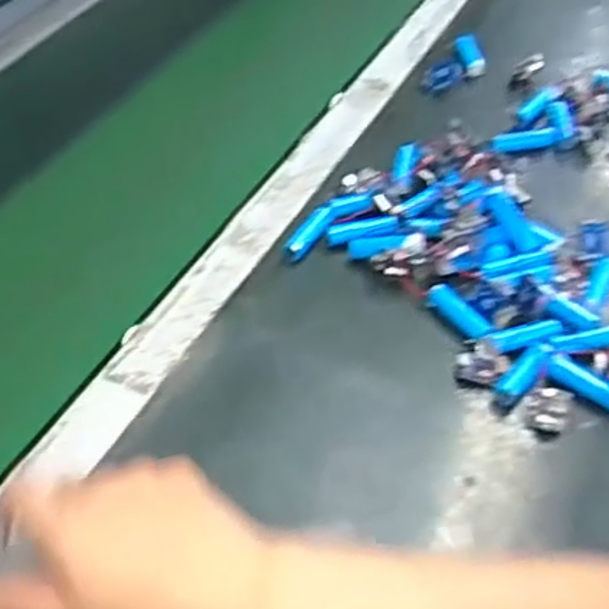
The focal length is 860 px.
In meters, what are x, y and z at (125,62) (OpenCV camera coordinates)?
(-0.183, -0.246, 0.877)

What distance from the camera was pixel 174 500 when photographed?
13.98 inches

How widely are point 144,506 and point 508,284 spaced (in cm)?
31.0

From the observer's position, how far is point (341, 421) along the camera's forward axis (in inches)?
21.39

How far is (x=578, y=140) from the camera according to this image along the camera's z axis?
70.6 cm

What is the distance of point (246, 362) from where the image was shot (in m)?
0.550

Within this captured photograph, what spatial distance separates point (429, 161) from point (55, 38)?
39.7 cm

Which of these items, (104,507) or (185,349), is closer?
(104,507)

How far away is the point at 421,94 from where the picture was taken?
773 millimetres

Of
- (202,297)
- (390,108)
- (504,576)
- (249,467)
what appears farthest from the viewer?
(390,108)

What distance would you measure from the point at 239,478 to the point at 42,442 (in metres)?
0.122

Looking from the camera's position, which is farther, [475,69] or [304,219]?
[475,69]

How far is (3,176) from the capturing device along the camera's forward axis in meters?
0.815

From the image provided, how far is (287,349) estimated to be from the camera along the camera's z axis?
55.7cm

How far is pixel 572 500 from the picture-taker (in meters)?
0.500

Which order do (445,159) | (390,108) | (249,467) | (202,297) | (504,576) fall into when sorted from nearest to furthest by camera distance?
(504,576) < (249,467) < (202,297) < (445,159) < (390,108)

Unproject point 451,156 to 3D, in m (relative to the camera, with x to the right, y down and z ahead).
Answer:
(0.111, -0.112, 0.668)

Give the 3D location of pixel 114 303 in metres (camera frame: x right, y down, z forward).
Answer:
(-0.130, -0.001, 0.578)

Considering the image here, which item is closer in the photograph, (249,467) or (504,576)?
(504,576)

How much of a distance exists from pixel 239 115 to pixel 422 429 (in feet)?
1.109

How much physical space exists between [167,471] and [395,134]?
1.449 ft

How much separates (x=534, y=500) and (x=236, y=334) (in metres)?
0.210

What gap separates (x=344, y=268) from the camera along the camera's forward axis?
0.605 metres
